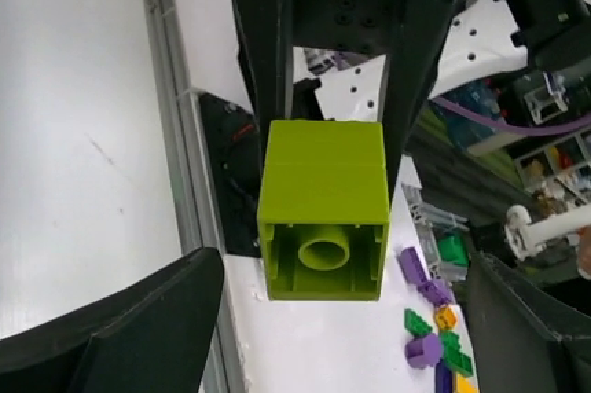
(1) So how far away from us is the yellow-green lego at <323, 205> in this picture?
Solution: 13.4 cm
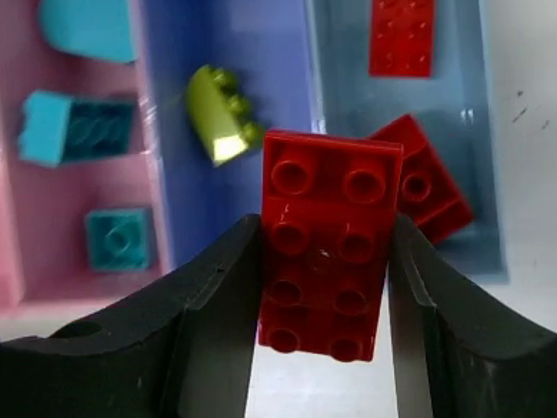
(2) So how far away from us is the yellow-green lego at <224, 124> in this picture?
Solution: 28.0 cm
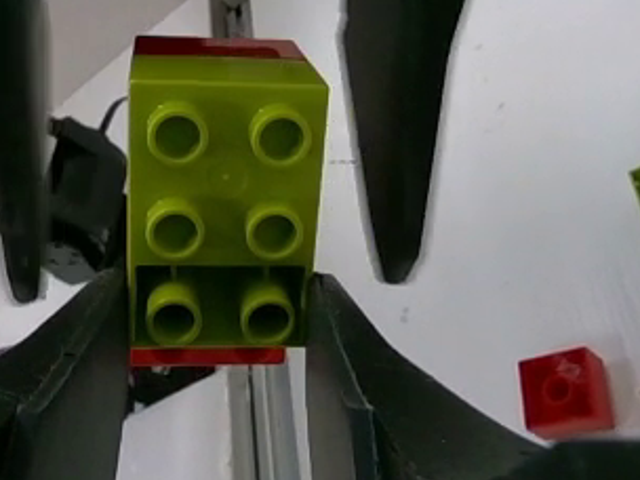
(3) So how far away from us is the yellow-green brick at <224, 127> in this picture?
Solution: 13.1 cm
